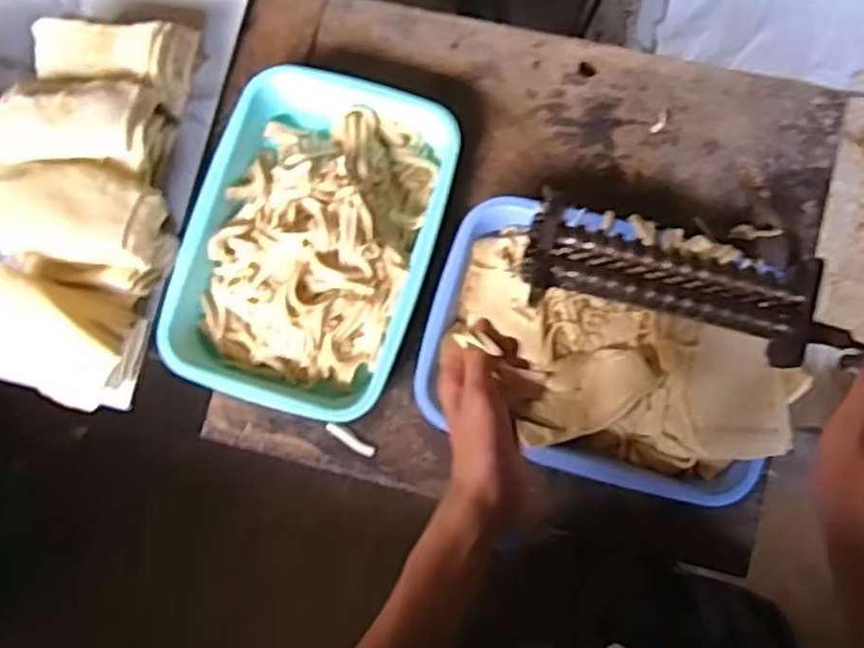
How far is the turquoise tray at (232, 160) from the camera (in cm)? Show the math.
Edges: (364, 79), (254, 404)
Real span ≈ 32.2 cm
Span in the image = √((364 − 254)² + (404 − 79)²) = 343 px
Focal length ≈ 740 px
Distance from the camera = focal length × real span / span in the image = 740 × 32.2 / 343 = 69.5 cm
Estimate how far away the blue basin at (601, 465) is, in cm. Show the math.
Edges: (416, 363), (766, 458)
Real span ≈ 32.0 cm
Span in the image = √((766 − 416)² + (458 − 363)²) = 363 px
Distance from the camera = focal length × real span / span in the image = 740 × 32.0 / 363 = 65.2 cm
